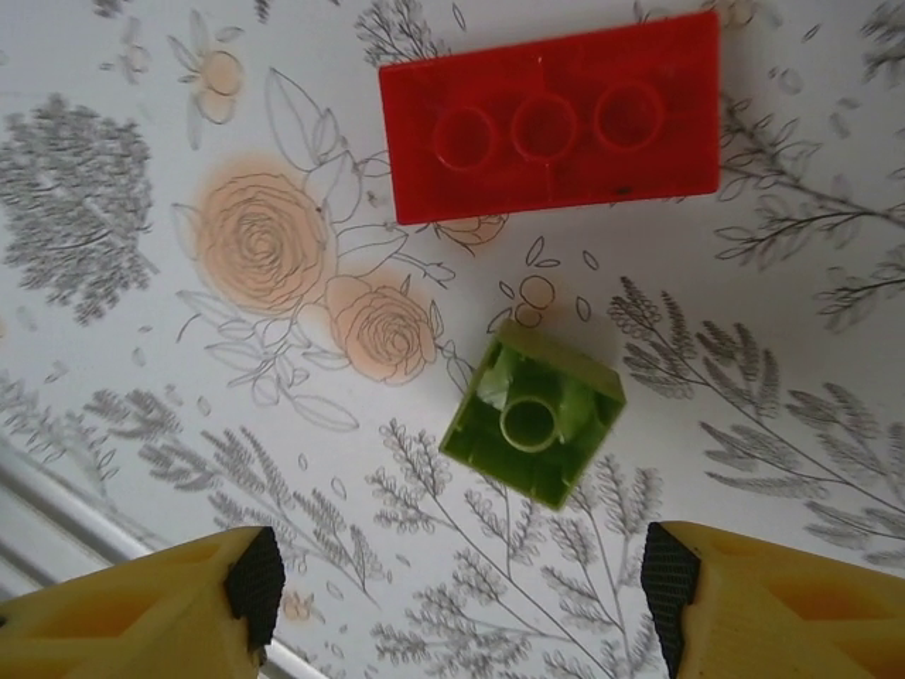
Tell me the gap between the fingertips and the upturned green lego seen at [535, 413]. Report lengths in cm. Answer in JSON.
Answer:
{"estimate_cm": 4.1}
gripper to the long red lego seen at [552, 120] move?? left right up down fwd back
Report lengths in cm. Answer in JSON. Positive means right and down and forward.
Answer:
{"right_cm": 1.8, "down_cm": -6.5, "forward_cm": 4.5}
What's the range from the camera to the metal rail seen at [57, 524]? Report lengths in cm. Answer in JSON.
Answer:
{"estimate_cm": 19.1}
You're trying to reach the metal rail seen at [57, 524]. Move left or right? Answer in JSON.
Answer:
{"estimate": "left"}
